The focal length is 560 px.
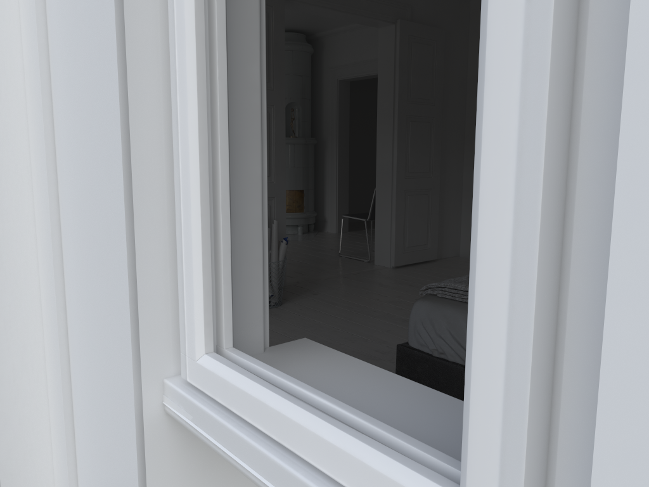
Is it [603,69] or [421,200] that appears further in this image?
[421,200]

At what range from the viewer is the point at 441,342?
2185 mm

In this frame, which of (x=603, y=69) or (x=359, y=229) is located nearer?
(x=603, y=69)

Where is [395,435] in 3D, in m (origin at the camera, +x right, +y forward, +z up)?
(0.06, 0.47, -0.16)

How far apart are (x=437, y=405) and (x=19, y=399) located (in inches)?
58.8

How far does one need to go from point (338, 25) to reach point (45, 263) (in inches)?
257

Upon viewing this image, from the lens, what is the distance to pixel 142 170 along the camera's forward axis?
2.19 ft

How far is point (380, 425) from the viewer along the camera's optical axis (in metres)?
0.49

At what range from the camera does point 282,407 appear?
538 mm

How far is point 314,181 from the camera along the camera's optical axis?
26.3ft

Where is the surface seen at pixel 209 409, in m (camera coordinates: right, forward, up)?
(-0.13, 0.63, -0.19)

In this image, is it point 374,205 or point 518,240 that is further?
point 374,205

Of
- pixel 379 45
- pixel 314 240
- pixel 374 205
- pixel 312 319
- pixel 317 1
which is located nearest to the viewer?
pixel 312 319

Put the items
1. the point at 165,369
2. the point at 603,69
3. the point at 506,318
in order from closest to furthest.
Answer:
the point at 603,69, the point at 506,318, the point at 165,369

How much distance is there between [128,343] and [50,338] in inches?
22.2

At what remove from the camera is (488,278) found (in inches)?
13.5

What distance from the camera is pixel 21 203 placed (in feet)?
5.32

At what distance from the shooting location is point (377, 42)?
23.3 ft

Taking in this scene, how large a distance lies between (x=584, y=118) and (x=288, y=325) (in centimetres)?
345

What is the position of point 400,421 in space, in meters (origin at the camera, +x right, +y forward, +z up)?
(0.08, 0.61, -0.19)

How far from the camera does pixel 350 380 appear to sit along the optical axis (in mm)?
717

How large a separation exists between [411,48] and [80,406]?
15.3ft

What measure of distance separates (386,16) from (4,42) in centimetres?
416
